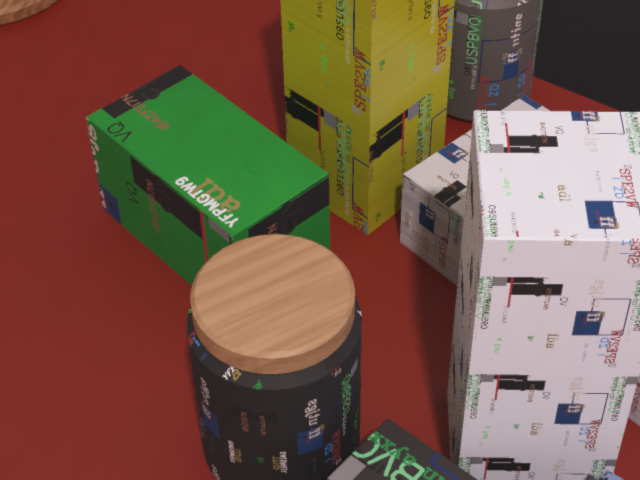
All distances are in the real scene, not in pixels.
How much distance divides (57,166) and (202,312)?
27.7 cm

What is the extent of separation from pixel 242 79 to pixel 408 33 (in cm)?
20.7

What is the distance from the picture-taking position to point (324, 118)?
739mm

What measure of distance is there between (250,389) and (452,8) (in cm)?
25.8

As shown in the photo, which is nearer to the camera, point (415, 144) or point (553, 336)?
point (553, 336)

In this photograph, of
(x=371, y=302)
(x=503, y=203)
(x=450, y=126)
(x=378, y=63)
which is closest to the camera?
(x=503, y=203)

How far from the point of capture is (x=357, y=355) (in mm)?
600

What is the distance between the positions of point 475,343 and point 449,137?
30.8cm

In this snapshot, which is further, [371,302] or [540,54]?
[540,54]

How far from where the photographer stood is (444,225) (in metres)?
0.724

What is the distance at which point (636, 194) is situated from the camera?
515mm

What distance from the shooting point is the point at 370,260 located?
761 millimetres

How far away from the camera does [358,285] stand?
748mm

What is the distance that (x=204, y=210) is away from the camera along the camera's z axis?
2.249 feet

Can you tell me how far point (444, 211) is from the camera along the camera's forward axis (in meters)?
0.717

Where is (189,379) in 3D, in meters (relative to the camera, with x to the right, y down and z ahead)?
(-0.070, 0.075, 0.703)

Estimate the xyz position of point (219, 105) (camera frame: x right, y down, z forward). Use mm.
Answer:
(-57, -76, 743)

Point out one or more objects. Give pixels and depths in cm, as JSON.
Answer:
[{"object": "jar", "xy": [276, 359], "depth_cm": 56.4}]
